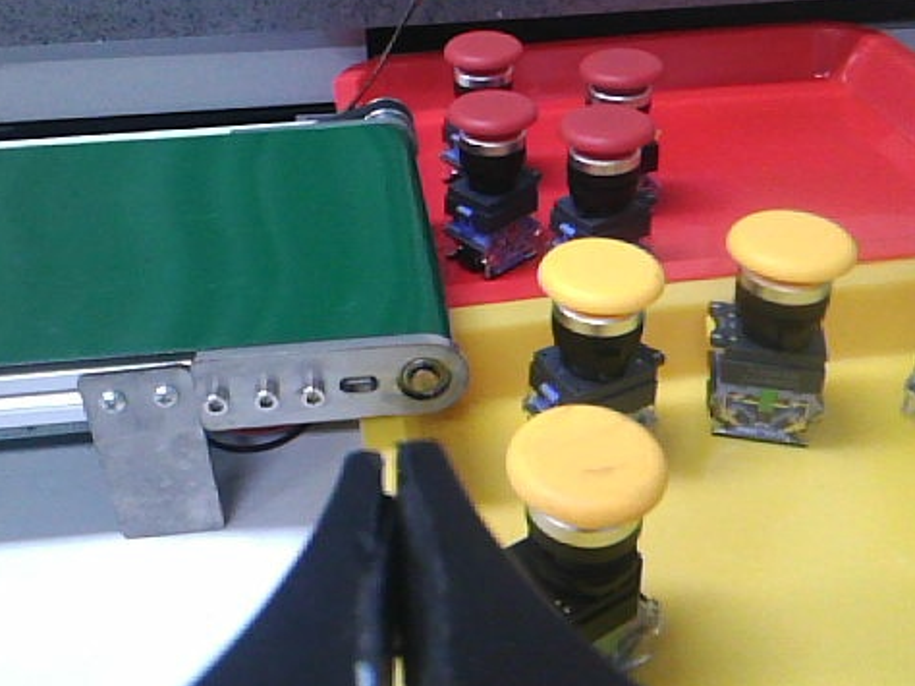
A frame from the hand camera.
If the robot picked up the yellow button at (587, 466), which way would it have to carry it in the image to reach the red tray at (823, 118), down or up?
up
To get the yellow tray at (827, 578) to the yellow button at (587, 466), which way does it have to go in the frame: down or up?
up
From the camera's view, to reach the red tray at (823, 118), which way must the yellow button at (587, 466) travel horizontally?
right
